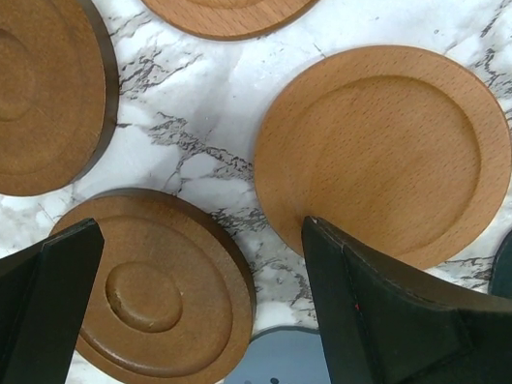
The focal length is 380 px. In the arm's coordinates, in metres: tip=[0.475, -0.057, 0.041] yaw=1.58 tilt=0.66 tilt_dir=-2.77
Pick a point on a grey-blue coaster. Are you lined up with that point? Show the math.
Grey-blue coaster: at (284, 369)
Going straight down, the gripper lands at: (215, 208)
Error right in the image ≈ 0.034 m
Error up in the image ≈ -0.081 m
Image right, in the arm's axes = (cos(yaw), sin(yaw)) = (cos(1.58), sin(1.58)) = (-0.009, 1.000)
Image up, in the arm's axes = (-sin(yaw), cos(yaw)) = (-1.000, -0.009)
Move = error right × image right + error up × image up = 0.034 × (-0.009, 1.000) + (-0.081) × (-1.000, -0.009) = (0.081, 0.035) m
New position = tip + move = (0.475, -0.057) + (0.081, 0.035) = (0.556, -0.022) m
Distance to move = √(0.081² + 0.035²) = 0.088 m
Lined up (within 0.02 m)? 0.088 ≥ 0.02, so no
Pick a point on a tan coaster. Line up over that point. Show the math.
Tan coaster: at (13, 80)
Going straight down, the gripper lands at: (215, 208)
Error right in the image ≈ -0.092 m
Error up in the image ≈ 0.055 m
Image right, in the arm's axes = (cos(yaw), sin(yaw)) = (cos(1.58), sin(1.58)) = (-0.009, 1.000)
Image up, in the arm's axes = (-sin(yaw), cos(yaw)) = (-1.000, -0.009)
Move = error right × image right + error up × image up = -0.092 × (-0.009, 1.000) + 0.055 × (-1.000, -0.009) = (-0.054, -0.092) m
New position = tip + move = (0.475, -0.057) + (-0.054, -0.092) = (0.421, -0.149) m
Distance to move = √((-0.054)² + (-0.092)²) = 0.107 m
Lined up already (within 0.02 m)? 0.107 ≥ 0.02, so no
